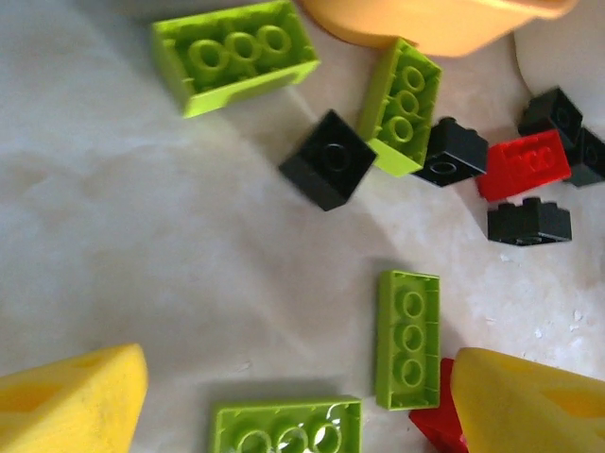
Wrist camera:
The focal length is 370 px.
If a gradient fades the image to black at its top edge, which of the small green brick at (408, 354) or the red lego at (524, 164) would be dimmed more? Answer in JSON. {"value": "the red lego"}
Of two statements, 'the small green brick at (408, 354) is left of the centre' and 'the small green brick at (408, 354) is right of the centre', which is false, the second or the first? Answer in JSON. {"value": "the first"}
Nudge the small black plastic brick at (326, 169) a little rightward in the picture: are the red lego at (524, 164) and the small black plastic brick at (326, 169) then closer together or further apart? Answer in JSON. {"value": "closer together"}
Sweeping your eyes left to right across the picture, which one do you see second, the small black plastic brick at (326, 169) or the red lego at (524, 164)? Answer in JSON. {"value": "the red lego"}
